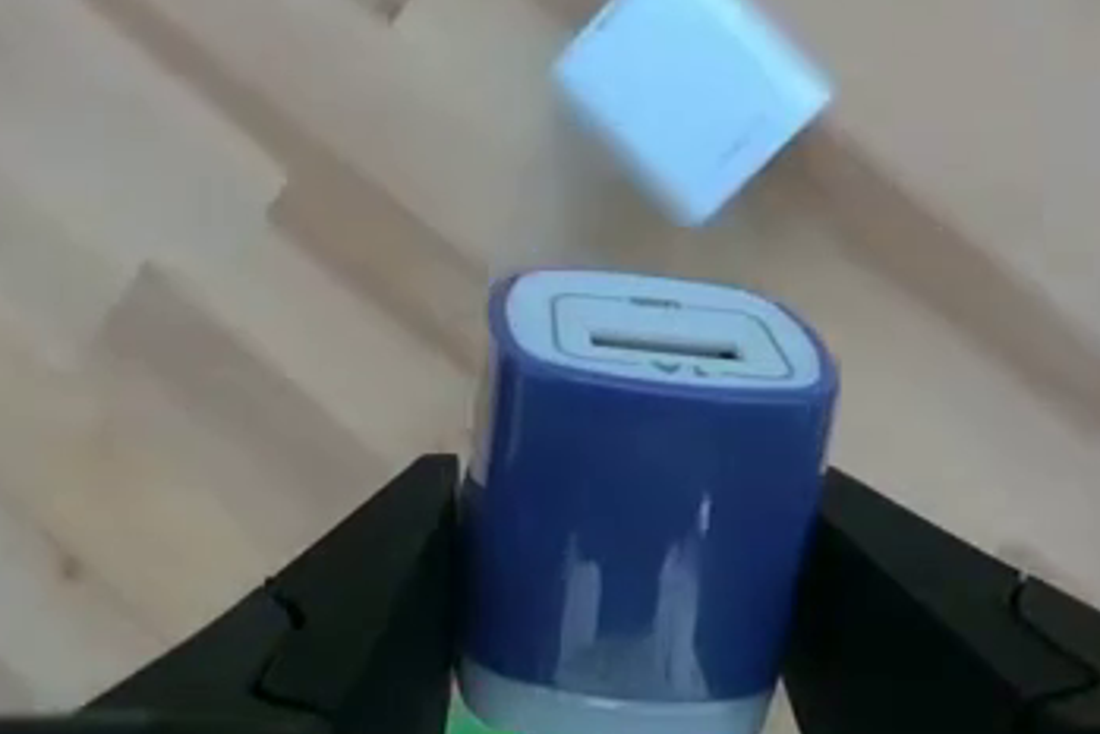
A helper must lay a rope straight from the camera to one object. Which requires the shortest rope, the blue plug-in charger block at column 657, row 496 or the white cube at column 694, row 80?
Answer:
the blue plug-in charger block
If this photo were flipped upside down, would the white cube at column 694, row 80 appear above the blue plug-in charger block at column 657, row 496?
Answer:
no
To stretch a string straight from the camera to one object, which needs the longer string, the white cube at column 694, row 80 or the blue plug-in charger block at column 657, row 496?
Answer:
the white cube
